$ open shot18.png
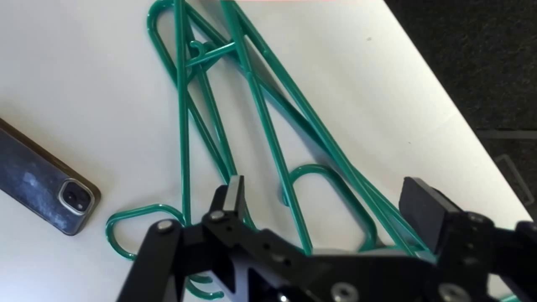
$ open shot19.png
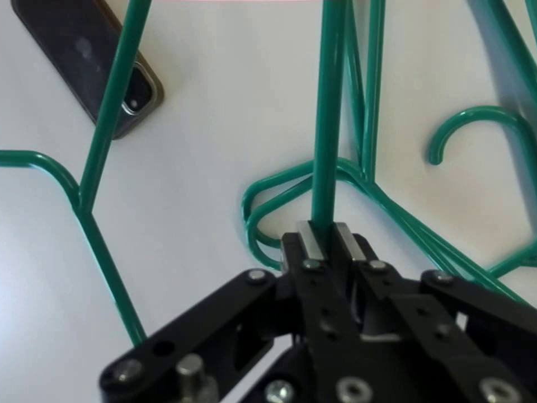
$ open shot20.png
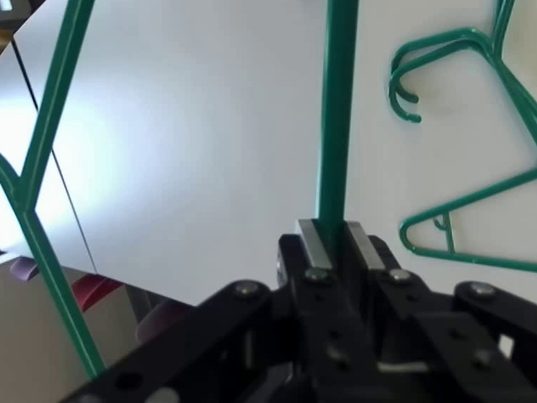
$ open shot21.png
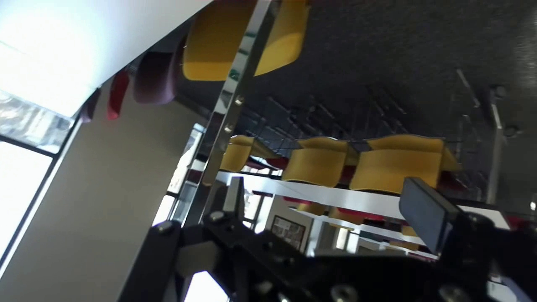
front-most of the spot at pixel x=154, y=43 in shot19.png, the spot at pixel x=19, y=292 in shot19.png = spot at pixel x=154, y=43 in shot19.png
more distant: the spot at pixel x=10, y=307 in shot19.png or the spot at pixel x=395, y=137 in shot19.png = spot at pixel x=10, y=307 in shot19.png
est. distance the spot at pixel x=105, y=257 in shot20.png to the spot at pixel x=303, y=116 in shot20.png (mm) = 975
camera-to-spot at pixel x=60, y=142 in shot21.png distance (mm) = 3123
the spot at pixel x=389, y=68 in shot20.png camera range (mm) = 522
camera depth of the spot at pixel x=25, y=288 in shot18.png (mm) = 395
